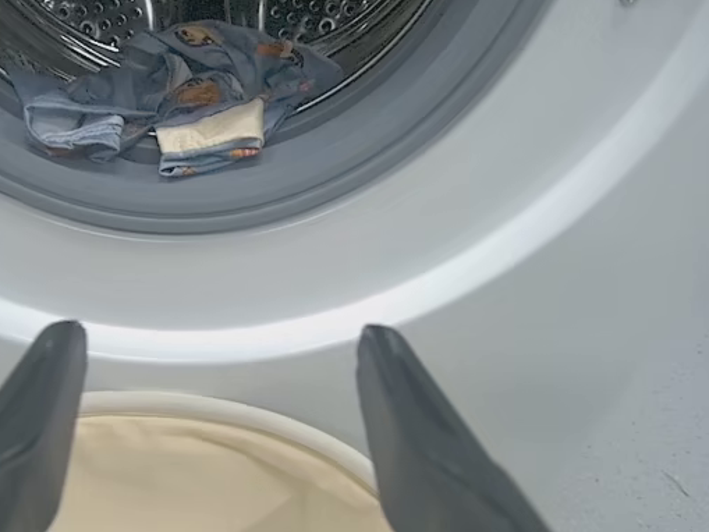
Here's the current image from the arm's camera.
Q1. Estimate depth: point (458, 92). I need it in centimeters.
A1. Approximately 32.6 centimeters.

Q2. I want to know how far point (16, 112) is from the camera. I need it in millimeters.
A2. Its depth is about 343 millimeters.

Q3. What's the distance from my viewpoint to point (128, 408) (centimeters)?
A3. Estimated at 39.8 centimeters.

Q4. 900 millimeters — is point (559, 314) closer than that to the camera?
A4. yes

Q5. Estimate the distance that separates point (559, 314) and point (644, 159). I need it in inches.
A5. That's roughly 3.9 inches.

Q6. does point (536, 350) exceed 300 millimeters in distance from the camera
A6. yes

